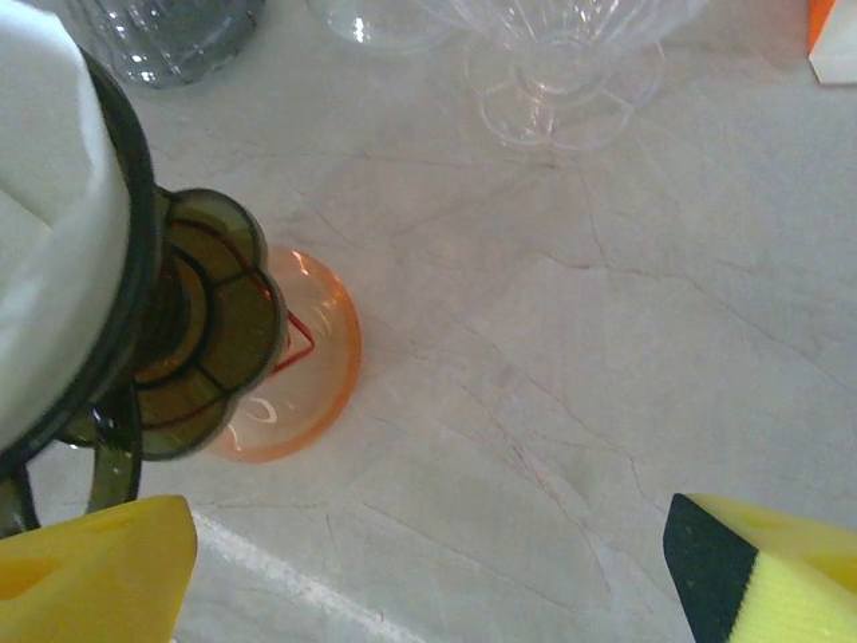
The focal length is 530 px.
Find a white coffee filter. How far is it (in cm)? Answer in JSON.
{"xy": [63, 194], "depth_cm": 9.1}
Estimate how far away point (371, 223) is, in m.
0.27
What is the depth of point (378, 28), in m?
0.29
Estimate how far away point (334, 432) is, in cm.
25.2
